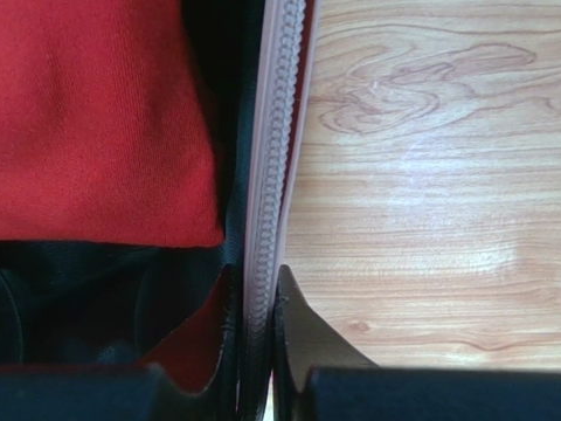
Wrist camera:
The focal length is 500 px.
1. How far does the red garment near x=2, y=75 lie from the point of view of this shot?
13.4 cm
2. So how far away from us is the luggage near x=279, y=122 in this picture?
9.2 cm
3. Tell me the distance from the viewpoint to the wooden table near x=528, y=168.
20.6 cm
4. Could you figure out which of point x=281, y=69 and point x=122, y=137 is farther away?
Point x=122, y=137
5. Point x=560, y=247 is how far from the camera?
21.6 cm
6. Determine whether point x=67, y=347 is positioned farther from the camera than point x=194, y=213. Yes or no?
Yes
